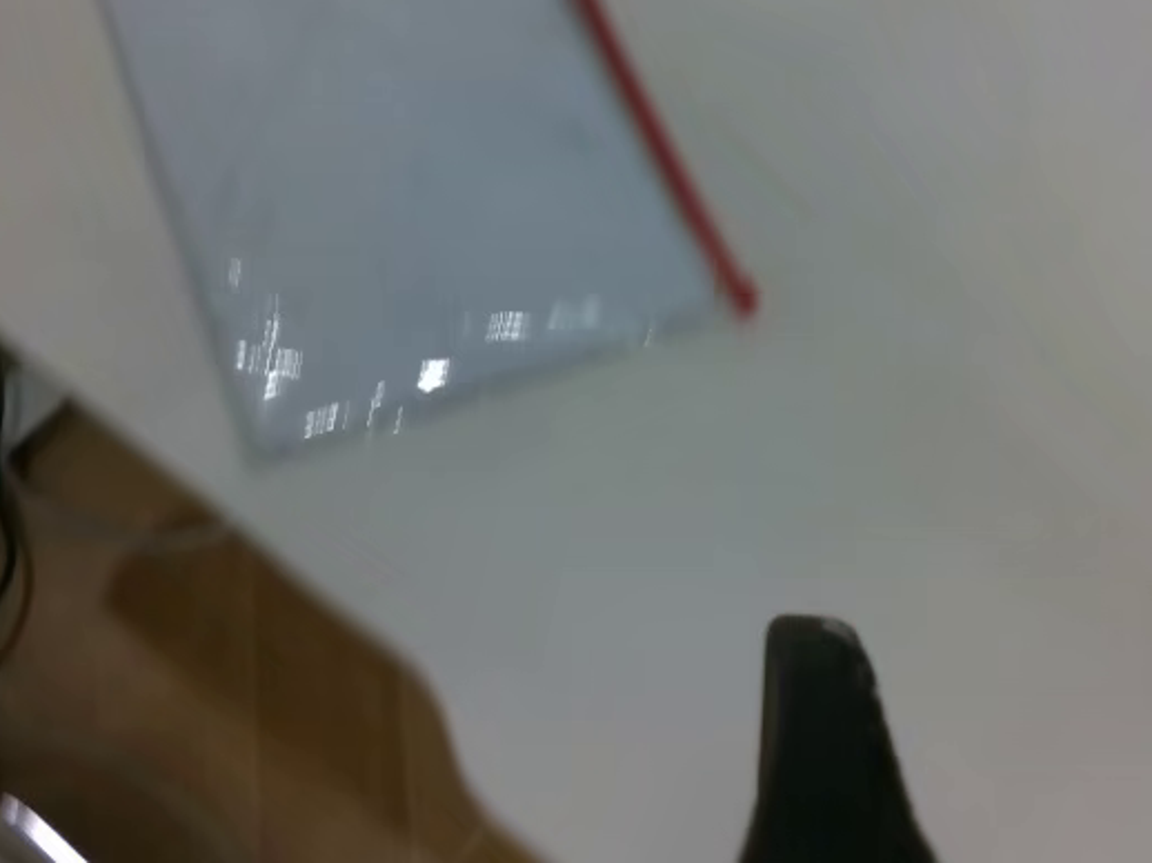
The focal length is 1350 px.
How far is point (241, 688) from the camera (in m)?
1.312
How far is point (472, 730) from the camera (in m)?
0.527
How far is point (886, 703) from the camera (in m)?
0.537
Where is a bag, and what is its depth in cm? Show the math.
Position in the image: (394, 130)
Opposite edges: (168, 214), (624, 56)
Apparent size = sqrt((624 - 168)^2 + (214 - 56)^2) = 483 px
True size ≈ 23.5 cm
Distance from the camera = focal length * true size / apparent size = 1350 * 23.5 / 483 = 65.7 cm
